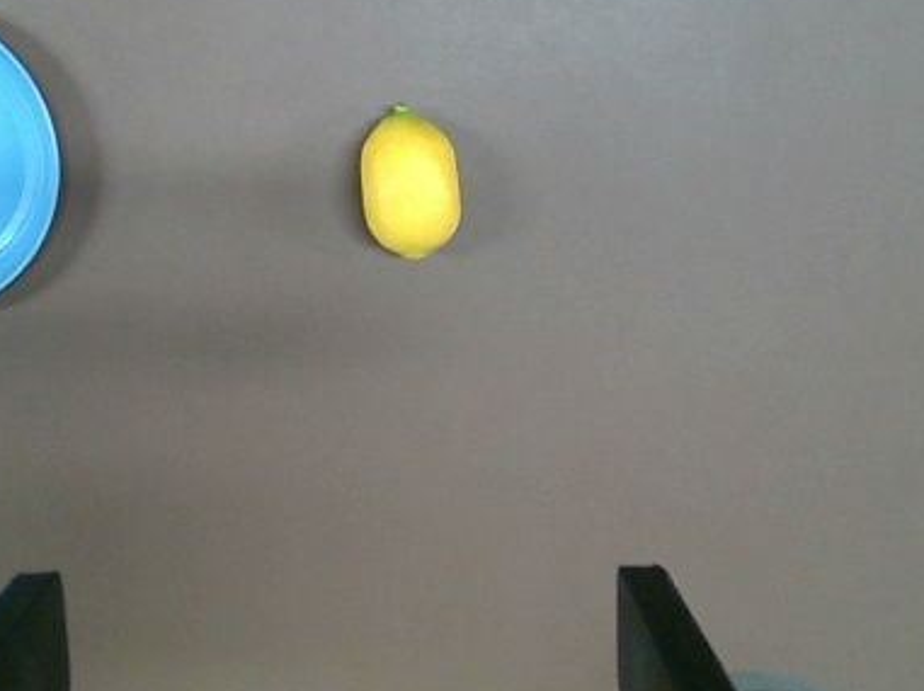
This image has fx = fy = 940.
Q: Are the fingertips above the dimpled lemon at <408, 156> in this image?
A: no
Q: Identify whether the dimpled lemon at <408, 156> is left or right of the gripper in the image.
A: right
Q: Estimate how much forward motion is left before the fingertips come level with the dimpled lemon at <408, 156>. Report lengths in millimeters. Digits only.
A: 382
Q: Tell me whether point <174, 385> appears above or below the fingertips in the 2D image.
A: above
